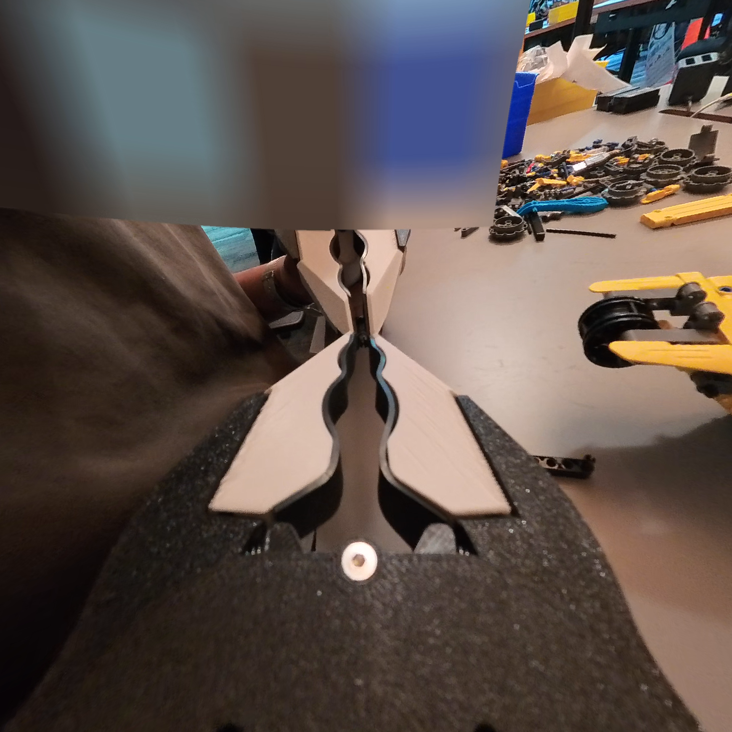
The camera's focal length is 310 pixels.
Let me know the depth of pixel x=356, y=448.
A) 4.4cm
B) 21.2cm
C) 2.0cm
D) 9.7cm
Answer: B) 21.2cm
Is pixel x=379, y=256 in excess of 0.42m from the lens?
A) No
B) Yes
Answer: A) No
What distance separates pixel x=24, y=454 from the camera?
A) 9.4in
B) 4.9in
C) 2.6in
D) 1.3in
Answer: B) 4.9in
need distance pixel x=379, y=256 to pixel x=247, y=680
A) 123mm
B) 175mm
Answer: B) 175mm
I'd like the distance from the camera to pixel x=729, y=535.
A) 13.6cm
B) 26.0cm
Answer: A) 13.6cm
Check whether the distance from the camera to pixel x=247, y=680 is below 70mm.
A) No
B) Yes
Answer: B) Yes
